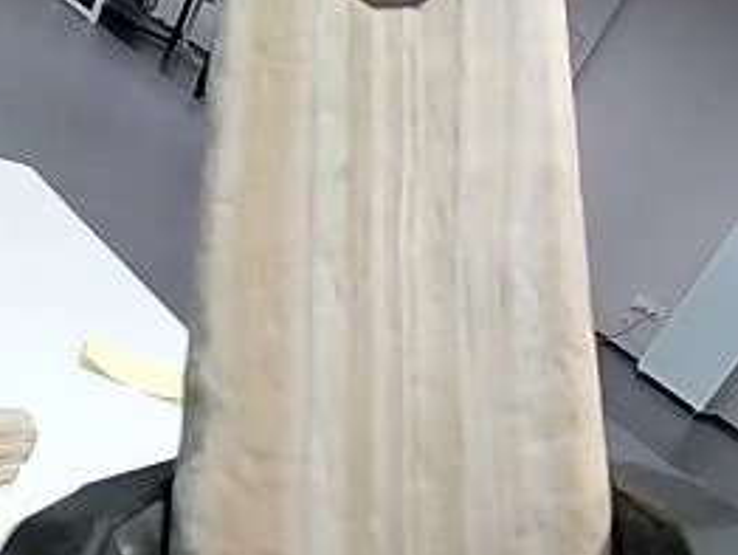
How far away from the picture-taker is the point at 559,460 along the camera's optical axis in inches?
3.10

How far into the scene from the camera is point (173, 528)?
0.077m

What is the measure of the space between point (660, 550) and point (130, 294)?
2.248ft

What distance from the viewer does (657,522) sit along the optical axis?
0.235 ft

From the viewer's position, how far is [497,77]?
9.9cm

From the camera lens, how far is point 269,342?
0.279 ft

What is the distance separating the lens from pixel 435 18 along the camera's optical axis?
10.3cm

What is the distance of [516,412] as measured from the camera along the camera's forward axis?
0.267 feet

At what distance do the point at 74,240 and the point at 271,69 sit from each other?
0.707m

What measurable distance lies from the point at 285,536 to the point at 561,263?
1.57 inches

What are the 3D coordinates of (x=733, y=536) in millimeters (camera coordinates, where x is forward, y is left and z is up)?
(68, -31, -22)

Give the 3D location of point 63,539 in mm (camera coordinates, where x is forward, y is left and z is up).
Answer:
(71, 26, -22)

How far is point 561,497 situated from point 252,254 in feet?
0.129

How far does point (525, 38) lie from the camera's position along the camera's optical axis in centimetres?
10.1

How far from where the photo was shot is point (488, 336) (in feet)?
0.281

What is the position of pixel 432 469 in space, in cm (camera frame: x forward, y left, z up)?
(7.9, -0.6, -1.8)
